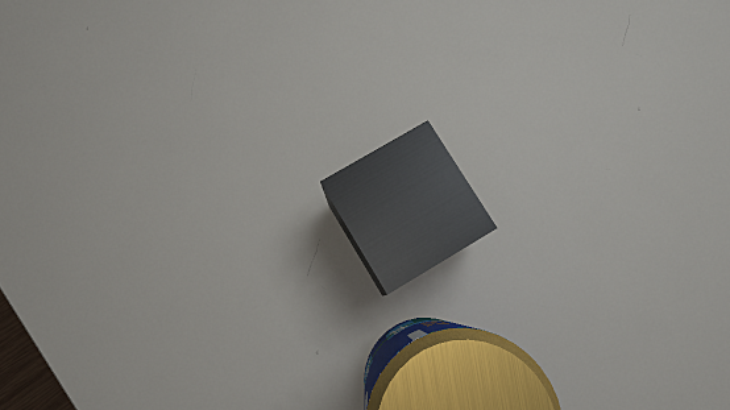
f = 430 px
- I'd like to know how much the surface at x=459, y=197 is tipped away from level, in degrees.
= 0
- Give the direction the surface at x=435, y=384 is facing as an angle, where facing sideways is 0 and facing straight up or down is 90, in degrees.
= 90
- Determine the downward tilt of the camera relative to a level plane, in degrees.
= 77
